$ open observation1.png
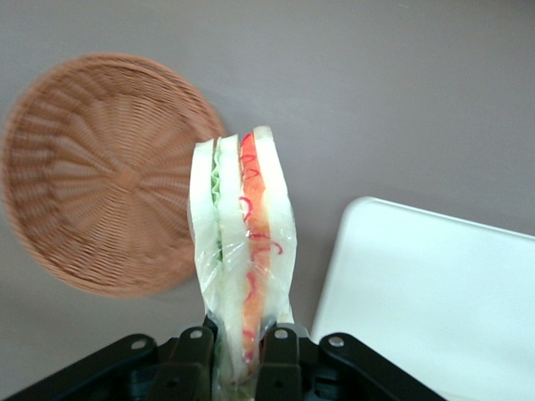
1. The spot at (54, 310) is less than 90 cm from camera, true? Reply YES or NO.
YES
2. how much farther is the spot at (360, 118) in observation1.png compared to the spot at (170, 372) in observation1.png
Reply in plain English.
33.5 cm.
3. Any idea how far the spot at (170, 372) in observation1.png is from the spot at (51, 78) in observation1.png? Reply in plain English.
Just about 41.4 cm.
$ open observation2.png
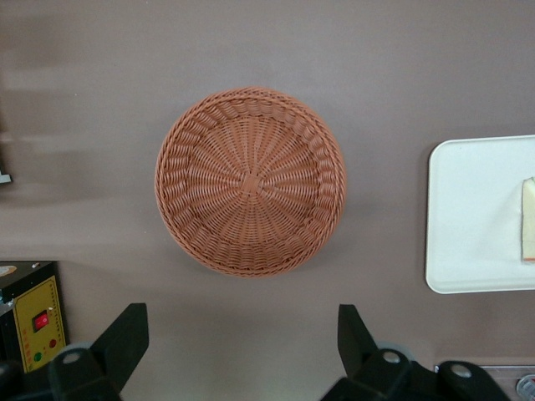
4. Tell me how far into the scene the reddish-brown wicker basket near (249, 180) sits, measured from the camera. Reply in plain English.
It's 53.8 cm away.
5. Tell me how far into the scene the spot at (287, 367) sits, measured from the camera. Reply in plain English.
Close to 61.5 cm.
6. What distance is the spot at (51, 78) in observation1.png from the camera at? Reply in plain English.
It's 37.6 cm away.
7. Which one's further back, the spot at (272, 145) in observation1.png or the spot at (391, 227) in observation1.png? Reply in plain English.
I think the spot at (391, 227) in observation1.png.
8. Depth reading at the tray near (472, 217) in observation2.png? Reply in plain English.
Its depth is about 54.7 cm.
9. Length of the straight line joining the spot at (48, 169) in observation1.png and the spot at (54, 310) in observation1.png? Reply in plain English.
They're about 20.5 cm apart.
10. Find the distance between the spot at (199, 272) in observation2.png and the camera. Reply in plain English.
That's 58.3 cm.
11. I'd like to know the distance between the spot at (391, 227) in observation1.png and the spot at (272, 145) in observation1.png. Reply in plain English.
I'd say 31.3 cm.
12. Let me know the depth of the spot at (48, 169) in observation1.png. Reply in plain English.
Roughly 43.2 cm.
